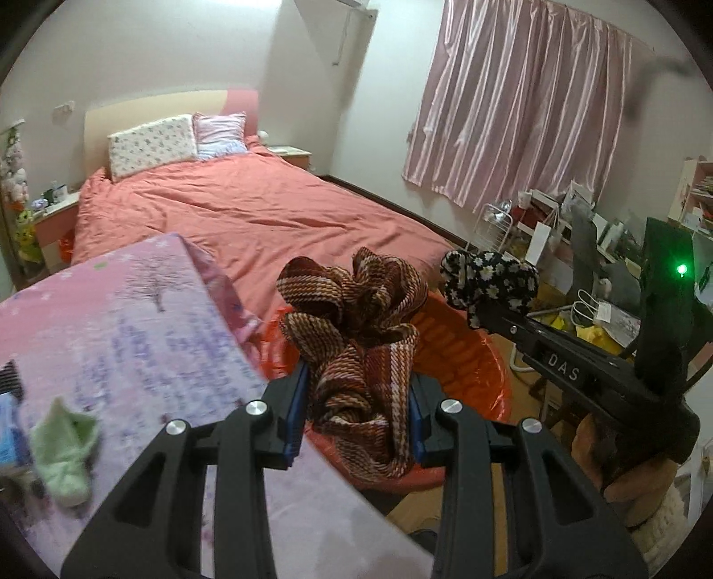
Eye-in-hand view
### So which is further, pixel (299,184) or pixel (157,238)?
Pixel (299,184)

### So which is further, pixel (473,215) or pixel (221,183)?
Pixel (473,215)

### So which is further, pixel (465,186) or pixel (224,248)?
Pixel (465,186)

### What depth does the camera see pixel (543,180) at?
5.3 feet

### In three-dimensional space, how far apart are pixel (224,248) and pixel (157,238)?
1.6 feet

